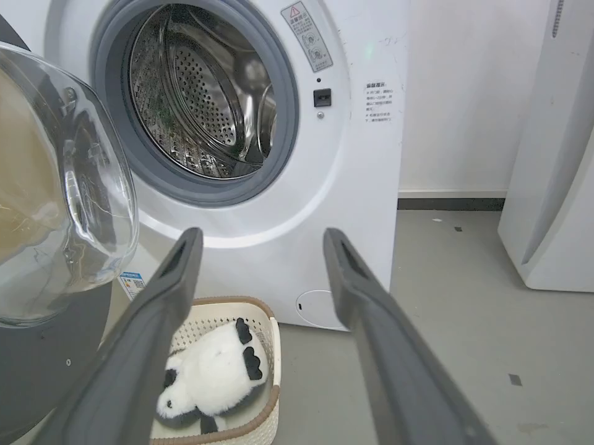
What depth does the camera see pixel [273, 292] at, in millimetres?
604 millimetres
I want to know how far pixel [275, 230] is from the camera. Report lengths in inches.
20.7 inches
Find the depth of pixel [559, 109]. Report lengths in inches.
22.2 inches
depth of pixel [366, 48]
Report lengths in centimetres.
34.5 centimetres
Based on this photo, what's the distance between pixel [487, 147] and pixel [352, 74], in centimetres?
67.9 centimetres
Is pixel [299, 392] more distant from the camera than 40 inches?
no
